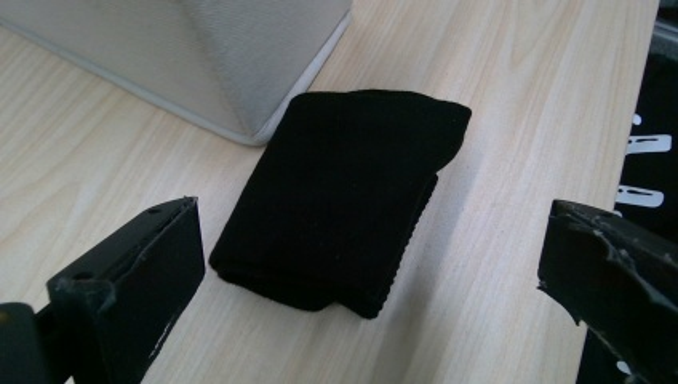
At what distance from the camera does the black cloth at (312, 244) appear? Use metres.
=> About 0.144 metres
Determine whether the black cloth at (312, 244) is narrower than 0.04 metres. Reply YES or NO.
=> NO
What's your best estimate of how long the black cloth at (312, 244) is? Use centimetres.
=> About 11.0 centimetres
